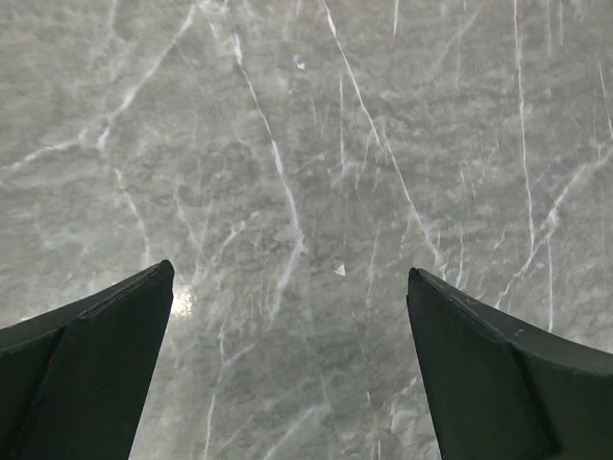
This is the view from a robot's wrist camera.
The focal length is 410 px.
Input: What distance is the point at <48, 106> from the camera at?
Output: ~324 millimetres
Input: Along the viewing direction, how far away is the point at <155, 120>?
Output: ~341 millimetres
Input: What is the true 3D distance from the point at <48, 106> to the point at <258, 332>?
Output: ~247 millimetres
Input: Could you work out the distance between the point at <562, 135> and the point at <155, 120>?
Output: ~414 millimetres
